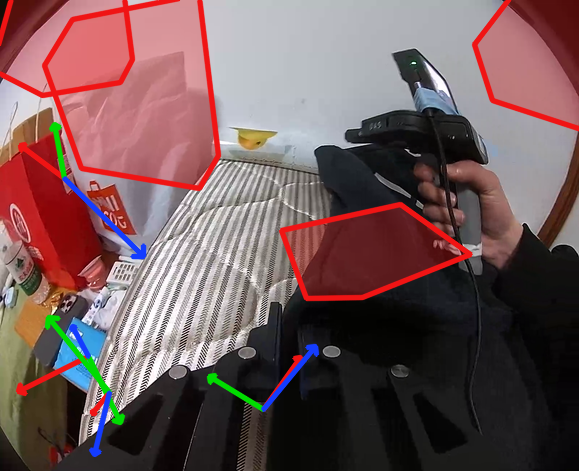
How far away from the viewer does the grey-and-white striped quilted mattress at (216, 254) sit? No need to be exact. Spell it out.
seventeen centimetres

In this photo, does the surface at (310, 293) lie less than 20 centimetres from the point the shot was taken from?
yes

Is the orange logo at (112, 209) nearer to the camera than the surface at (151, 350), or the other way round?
the surface at (151, 350)

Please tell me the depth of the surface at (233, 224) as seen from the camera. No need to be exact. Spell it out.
twenty centimetres

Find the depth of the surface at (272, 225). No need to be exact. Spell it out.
twenty-one centimetres

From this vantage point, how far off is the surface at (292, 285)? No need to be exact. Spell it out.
sixteen centimetres

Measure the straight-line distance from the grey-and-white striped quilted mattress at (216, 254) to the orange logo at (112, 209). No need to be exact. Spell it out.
twenty-three centimetres

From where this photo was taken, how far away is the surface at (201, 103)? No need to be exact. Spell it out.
twenty-eight centimetres

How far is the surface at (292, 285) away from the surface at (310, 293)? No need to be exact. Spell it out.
four centimetres

